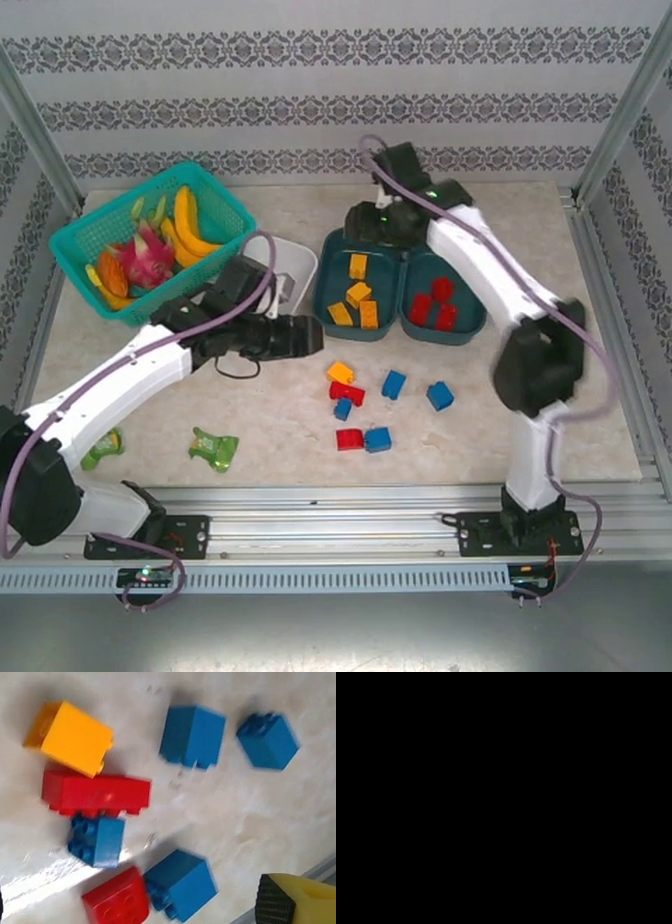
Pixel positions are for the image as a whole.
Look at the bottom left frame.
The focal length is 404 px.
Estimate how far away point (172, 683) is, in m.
0.311
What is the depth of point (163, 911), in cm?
31.2
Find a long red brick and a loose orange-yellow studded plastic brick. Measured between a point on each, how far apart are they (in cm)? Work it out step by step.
Long red brick: at (97, 792), depth ≈ 24.4 cm
Loose orange-yellow studded plastic brick: at (69, 738), depth ≈ 23.3 cm
Gap across the image ≈ 3.6 cm
Depth gap = 24.4 - 23.3 = 1.1 cm
Straight-line distance = sqrt(gap across the image^2 + depth gap^2) = sqrt(3.6^2 + 1.1^2) = 3.8 cm
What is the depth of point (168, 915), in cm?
28.5
